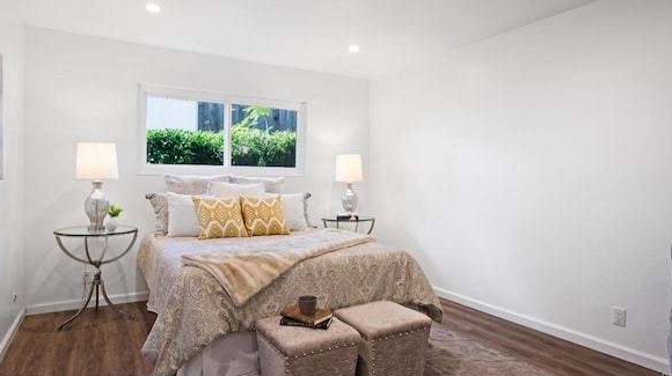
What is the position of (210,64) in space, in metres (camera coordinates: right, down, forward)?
(-1.30, -1.29, 4.26)

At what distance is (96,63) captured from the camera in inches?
147

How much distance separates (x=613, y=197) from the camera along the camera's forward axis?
288 centimetres

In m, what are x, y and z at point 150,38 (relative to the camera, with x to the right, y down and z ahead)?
(-1.71, -1.37, 3.77)

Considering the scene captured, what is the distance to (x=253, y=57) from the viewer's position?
434cm

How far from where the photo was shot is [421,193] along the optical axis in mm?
4519

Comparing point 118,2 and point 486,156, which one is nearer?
point 118,2

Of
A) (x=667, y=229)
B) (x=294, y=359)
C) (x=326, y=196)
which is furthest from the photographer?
(x=326, y=196)

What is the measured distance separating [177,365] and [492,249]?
2.77 m

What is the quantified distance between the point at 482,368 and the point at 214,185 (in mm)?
2575

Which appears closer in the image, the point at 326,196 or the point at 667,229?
the point at 667,229

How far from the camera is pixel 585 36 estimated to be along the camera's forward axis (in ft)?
9.95

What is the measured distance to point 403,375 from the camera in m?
2.25

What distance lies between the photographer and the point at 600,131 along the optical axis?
295 cm

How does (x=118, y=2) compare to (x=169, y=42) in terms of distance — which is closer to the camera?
(x=118, y=2)

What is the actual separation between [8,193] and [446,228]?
3.69 m

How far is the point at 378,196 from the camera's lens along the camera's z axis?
517cm

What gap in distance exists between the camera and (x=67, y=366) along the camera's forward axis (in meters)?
2.54

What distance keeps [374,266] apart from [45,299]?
292 cm

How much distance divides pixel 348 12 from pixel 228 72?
1723 millimetres

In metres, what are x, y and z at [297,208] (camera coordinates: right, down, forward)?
(-0.36, 0.20, 3.86)

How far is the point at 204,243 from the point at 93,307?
4.99 feet

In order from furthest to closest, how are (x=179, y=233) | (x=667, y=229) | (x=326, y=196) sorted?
(x=326, y=196)
(x=179, y=233)
(x=667, y=229)
